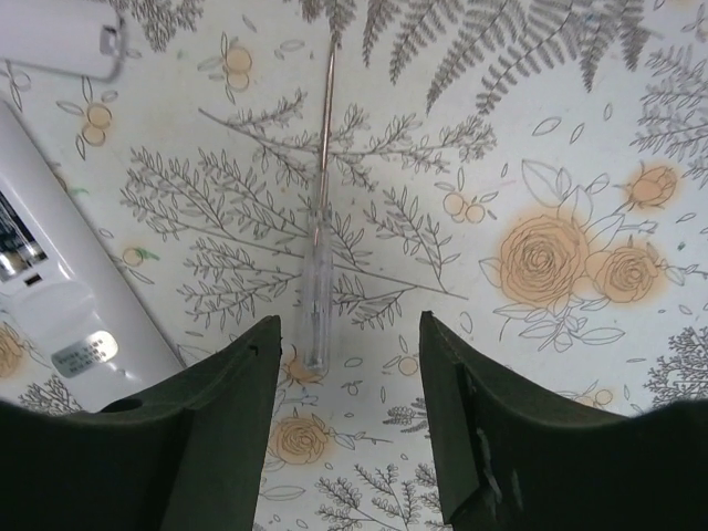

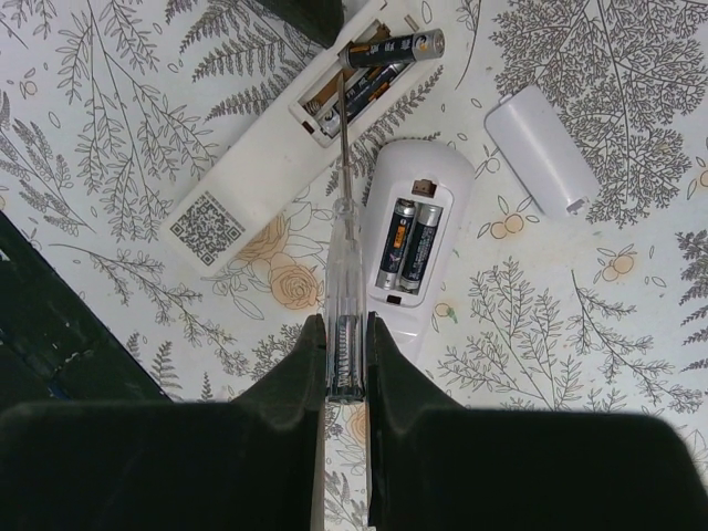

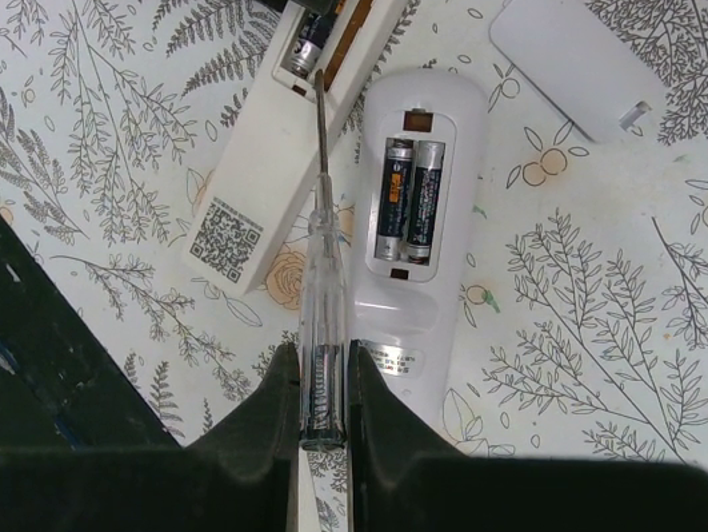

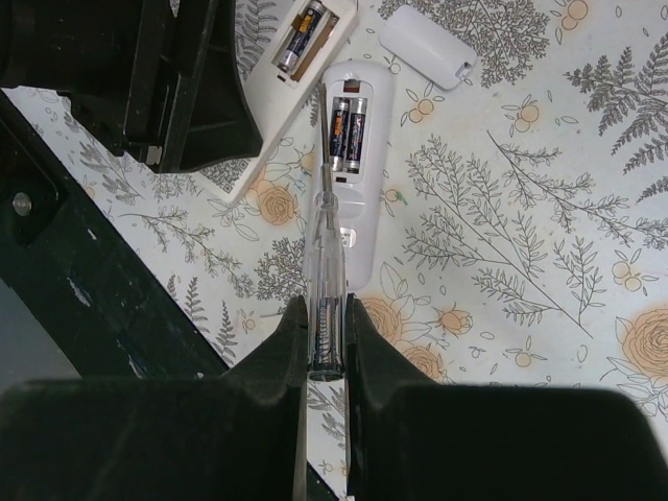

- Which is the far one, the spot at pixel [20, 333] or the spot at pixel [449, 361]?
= spot at pixel [20, 333]
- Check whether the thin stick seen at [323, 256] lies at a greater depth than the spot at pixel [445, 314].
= No.
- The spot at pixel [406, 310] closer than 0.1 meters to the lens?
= No.
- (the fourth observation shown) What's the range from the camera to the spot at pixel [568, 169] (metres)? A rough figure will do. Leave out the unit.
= 0.24
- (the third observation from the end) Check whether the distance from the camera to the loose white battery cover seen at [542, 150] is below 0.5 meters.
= Yes.
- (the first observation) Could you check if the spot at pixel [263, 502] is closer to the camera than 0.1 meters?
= No.
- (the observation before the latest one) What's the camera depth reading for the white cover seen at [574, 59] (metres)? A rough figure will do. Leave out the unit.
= 0.18
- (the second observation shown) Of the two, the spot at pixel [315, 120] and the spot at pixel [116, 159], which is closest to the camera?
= spot at pixel [315, 120]
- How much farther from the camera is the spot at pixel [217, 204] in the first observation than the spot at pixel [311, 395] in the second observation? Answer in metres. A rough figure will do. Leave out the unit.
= 0.10
